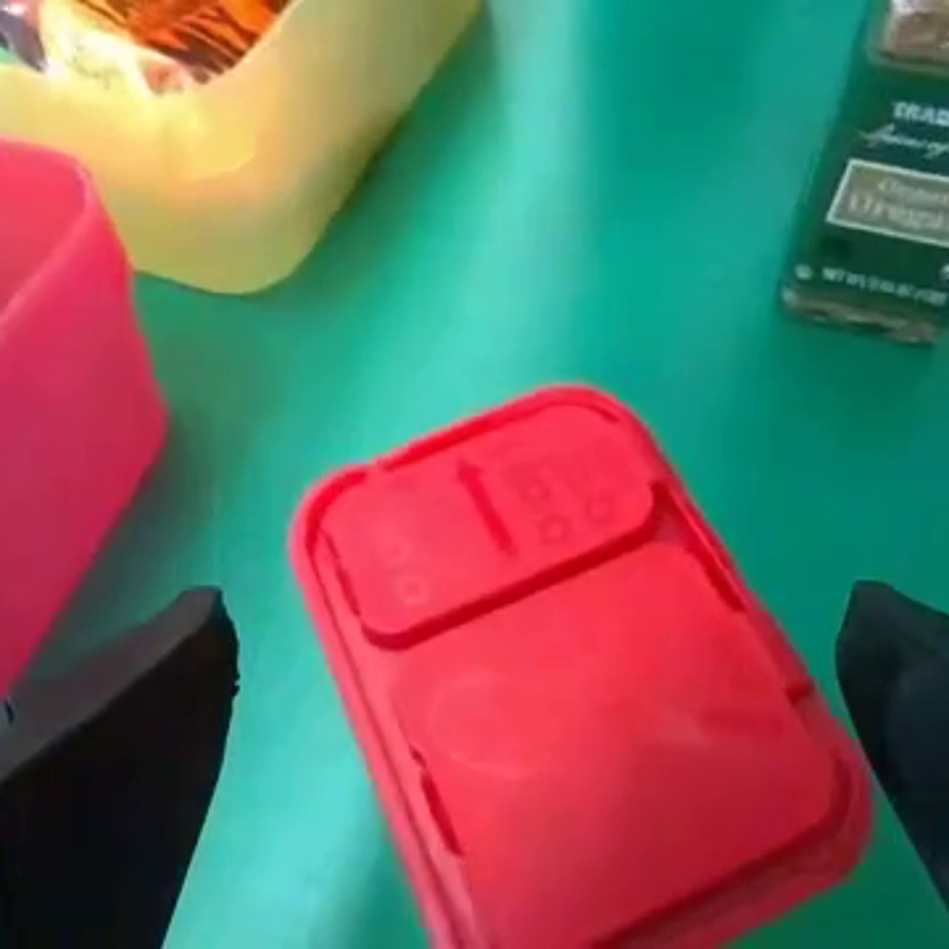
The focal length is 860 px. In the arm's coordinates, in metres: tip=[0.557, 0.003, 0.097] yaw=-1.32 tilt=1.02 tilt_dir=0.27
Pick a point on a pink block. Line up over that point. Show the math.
Pink block: at (570, 657)
Where the gripper would land: (538, 633)
Error right in the image ≈ 0.002 m
Error up in the image ≈ -0.011 m
Image right, in the arm's axes = (cos(yaw), sin(yaw)) = (cos(-1.32), sin(-1.32)) = (0.248, -0.969)
Image up, in the arm's axes = (-sin(yaw), cos(yaw)) = (0.969, 0.248)
Move = error right · image right + error up · image up = 0.002 · (0.248, -0.969) + (-0.011) · (0.969, 0.248) = (-0.010, -0.005) m
Target = tip + move = (0.557, 0.003) + (-0.010, -0.005) = (0.547, -0.002) m
Length of the move = √((-0.010)² + (-0.005)²) = 0.011 m
Lined up before moving (within 0.02 m)? 0.011 < 0.02, so yes
